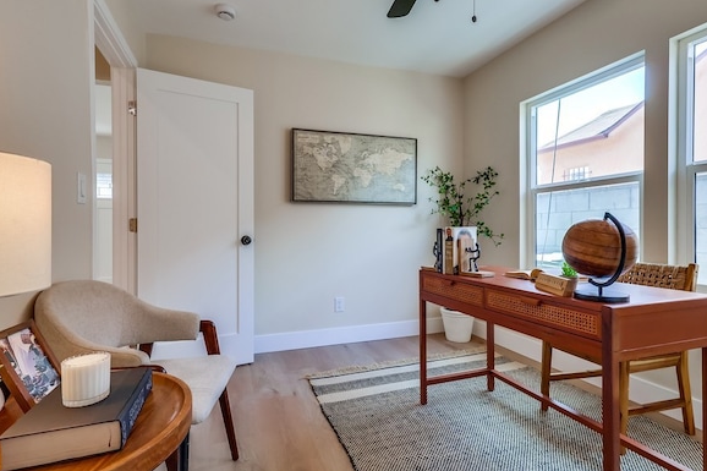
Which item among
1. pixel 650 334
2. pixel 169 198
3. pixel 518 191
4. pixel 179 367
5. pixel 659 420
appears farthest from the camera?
pixel 518 191

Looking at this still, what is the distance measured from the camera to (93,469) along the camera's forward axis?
1.99 ft

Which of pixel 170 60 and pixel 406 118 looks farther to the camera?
pixel 406 118

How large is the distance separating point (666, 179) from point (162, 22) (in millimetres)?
3288

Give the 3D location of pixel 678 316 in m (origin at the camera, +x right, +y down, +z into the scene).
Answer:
(0.99, 0.25, 1.11)

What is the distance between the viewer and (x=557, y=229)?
2686 mm

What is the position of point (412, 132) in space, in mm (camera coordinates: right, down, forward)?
(551, -957, 3352)

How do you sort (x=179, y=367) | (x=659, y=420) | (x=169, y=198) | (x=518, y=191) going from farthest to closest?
(x=518, y=191)
(x=169, y=198)
(x=659, y=420)
(x=179, y=367)

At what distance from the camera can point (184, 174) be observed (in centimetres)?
247

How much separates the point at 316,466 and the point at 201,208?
180 cm

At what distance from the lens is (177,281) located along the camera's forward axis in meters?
2.45

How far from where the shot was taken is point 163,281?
7.89 feet

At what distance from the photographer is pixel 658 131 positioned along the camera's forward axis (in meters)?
1.99

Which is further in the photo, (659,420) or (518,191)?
(518,191)

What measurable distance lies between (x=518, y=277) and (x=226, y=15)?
7.95 ft

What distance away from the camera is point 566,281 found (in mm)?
1220

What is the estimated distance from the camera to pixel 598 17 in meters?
2.29

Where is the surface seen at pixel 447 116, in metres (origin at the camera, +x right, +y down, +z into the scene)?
(0.90, -1.14, 3.48)

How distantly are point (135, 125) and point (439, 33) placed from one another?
7.40 feet

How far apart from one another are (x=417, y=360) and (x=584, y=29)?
2526 millimetres

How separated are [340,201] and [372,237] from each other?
45 cm

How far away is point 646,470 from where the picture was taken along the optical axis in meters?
1.47

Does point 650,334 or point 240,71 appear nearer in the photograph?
point 650,334
